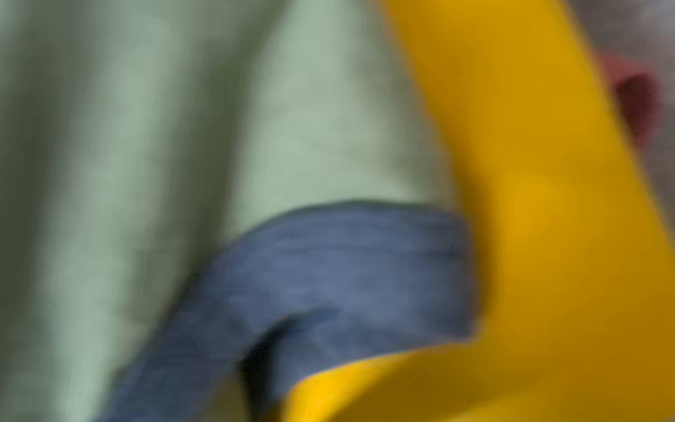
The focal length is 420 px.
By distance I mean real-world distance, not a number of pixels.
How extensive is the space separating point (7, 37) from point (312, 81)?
39 millimetres

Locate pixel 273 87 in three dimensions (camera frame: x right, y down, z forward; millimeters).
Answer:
(-9, -16, 63)

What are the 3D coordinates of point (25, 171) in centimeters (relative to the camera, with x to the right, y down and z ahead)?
(-4.3, -0.5, 6.5)

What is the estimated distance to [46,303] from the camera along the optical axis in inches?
2.74

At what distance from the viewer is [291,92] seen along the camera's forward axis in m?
0.062

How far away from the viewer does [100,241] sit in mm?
65

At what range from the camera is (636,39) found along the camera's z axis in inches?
3.94

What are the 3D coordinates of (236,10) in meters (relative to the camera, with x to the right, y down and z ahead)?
(-0.013, -0.024, 0.061)

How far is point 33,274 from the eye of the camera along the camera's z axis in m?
0.068

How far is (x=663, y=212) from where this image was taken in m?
0.088

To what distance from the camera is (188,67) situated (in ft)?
0.200

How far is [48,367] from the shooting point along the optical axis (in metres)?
0.073

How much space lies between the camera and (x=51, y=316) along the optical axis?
0.070m
